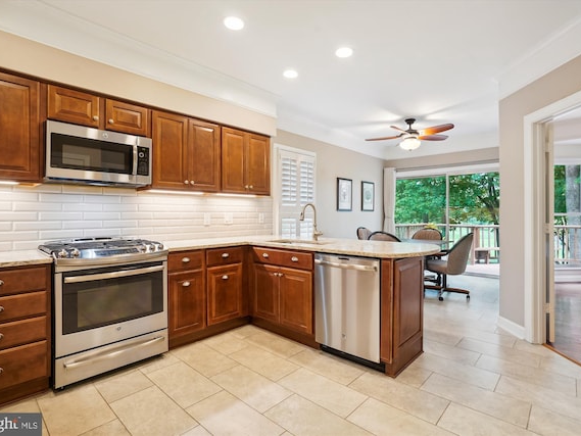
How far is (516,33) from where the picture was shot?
252 cm

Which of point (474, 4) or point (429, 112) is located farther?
point (429, 112)

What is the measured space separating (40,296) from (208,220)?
5.89 ft

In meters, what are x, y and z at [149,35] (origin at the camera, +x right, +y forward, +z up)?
(-1.18, 2.65, 1.53)

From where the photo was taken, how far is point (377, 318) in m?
2.30

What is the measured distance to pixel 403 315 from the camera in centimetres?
235

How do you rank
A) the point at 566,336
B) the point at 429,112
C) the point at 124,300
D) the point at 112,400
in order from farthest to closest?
the point at 429,112 → the point at 566,336 → the point at 124,300 → the point at 112,400

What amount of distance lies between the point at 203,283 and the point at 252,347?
737 mm

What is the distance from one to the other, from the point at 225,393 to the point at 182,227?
6.13 ft

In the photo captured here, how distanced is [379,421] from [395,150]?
236 inches

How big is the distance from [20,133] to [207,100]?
163 centimetres

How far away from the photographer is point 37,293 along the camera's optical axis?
204 cm

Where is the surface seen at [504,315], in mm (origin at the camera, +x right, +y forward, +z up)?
(2242, 3196, -1014)

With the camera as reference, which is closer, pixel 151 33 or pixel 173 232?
pixel 151 33

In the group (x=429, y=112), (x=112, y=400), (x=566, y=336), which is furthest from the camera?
(x=429, y=112)

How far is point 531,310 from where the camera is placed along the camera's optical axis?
284 cm

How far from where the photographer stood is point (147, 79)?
2.90m

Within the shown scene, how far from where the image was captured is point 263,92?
3.83 metres

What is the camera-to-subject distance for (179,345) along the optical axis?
2835 mm

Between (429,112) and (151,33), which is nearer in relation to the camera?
(151,33)

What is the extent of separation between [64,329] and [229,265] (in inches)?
54.3

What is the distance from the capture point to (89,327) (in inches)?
87.4

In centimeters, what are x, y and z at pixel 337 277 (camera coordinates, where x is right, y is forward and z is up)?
(38, 252, -48)
